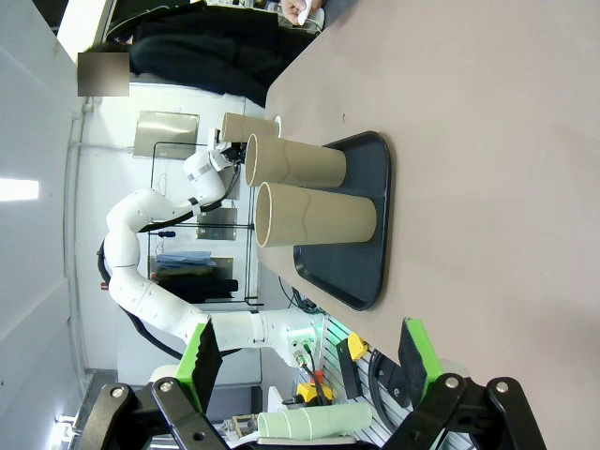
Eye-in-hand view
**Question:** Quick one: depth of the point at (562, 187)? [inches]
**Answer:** 8.5

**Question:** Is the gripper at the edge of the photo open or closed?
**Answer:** The gripper is open, with a wide gap between its two fingers.

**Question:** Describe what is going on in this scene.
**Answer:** The photo is turned sideways and shows a workspace with a pale brown tabletop, a black tray and several tan cups. A white robot arm reaches toward the cups, and a person in dark clothing is at the table's edge. Black and green gripper fingers are in the foreground, and clothes hang on a rack in the background.

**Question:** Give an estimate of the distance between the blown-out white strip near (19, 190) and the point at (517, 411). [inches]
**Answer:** 131.5

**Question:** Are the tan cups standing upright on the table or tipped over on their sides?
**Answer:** They are standing on the table rather than tipped over, although the photo itself is turned sideways.

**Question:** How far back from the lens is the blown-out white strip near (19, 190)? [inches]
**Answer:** 87.2

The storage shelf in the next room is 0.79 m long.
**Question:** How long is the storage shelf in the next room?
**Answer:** 0.79 m

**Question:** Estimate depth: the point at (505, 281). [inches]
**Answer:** 10.6

